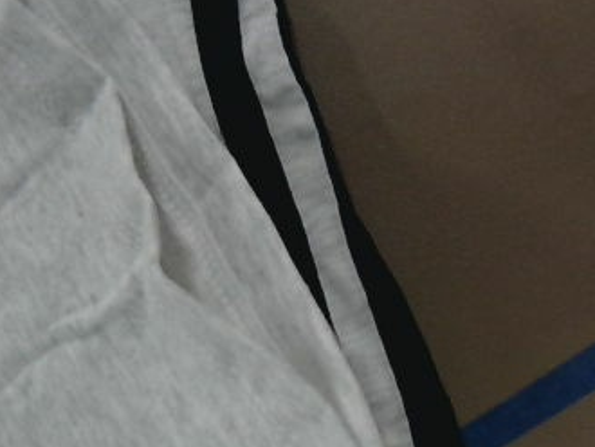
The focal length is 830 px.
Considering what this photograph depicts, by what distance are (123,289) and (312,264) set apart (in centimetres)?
4.9

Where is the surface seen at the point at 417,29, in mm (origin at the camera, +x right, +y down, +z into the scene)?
(29, -47, 208)

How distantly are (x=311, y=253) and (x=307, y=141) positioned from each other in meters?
0.028

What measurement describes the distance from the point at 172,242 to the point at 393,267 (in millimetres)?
57

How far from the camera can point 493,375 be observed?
0.675ft

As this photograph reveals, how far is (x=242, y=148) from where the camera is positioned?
0.215 meters

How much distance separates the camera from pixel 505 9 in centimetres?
20.5

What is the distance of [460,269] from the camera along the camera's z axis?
207 millimetres

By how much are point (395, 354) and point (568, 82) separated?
0.256ft

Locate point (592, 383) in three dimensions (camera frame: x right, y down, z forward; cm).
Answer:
(7.3, 3.9, 20.2)

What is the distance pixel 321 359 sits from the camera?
204 millimetres

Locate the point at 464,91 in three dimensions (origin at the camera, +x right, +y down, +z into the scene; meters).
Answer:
(0.041, -0.032, 0.207)

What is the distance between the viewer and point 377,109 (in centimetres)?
21.0

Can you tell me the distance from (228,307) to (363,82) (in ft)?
0.215

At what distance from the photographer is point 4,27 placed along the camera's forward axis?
8.72 inches

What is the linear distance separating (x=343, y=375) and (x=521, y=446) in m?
0.049

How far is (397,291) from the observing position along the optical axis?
0.209 m

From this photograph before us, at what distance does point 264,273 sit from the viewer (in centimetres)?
21.2
